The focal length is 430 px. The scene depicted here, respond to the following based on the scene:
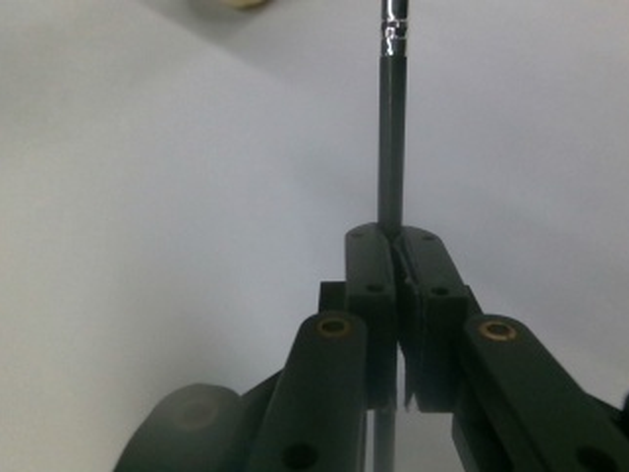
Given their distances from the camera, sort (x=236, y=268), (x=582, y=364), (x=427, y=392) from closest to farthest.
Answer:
(x=427, y=392), (x=582, y=364), (x=236, y=268)

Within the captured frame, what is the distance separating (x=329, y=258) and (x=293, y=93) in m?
0.10

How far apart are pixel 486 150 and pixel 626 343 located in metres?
0.09

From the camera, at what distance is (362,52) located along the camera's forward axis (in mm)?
225

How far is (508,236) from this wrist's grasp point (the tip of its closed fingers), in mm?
82

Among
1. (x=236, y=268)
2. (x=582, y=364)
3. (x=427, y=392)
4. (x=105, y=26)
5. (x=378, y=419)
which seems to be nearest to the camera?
(x=427, y=392)

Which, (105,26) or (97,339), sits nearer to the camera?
(97,339)

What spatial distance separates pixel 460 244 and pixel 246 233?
96 millimetres

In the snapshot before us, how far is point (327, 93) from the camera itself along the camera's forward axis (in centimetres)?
22.0

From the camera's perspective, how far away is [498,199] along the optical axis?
174 millimetres

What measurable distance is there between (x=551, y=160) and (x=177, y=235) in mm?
173

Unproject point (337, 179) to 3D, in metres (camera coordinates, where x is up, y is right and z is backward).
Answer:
(0.026, 0.011, -0.198)

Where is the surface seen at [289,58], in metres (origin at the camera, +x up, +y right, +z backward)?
(0.098, -0.013, -0.237)

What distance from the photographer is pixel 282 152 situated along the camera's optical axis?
0.699ft

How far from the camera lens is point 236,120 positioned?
0.23m

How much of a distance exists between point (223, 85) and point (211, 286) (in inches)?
4.56

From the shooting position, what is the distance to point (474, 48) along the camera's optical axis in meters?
0.21

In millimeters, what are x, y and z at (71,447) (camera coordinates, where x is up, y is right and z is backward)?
(-87, -99, -183)

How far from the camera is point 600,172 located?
0.17 meters

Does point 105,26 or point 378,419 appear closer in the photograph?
point 378,419

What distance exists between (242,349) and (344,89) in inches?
5.34

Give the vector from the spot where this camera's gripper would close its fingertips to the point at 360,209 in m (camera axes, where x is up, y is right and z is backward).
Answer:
(0.018, 0.002, -0.078)

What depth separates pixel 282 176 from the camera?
0.21 metres

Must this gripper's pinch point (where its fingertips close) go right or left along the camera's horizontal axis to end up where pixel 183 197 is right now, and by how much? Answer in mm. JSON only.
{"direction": "left", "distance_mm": 83}

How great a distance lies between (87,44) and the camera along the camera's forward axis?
11.32 inches

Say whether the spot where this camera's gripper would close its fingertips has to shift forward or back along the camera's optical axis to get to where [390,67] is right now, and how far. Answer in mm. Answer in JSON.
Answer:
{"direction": "back", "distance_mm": 31}
